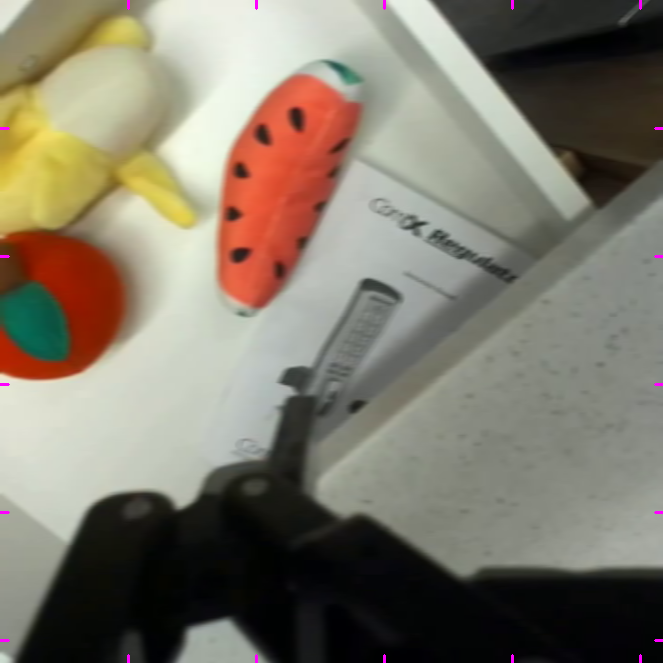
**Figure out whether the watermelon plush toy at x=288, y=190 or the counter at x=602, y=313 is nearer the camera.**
the counter

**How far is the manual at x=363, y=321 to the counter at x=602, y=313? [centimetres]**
18.2 centimeters

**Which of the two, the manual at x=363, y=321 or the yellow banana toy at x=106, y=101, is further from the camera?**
the manual

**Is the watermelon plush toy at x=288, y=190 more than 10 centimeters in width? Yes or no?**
no

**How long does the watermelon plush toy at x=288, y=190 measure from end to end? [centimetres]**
12.6 centimeters

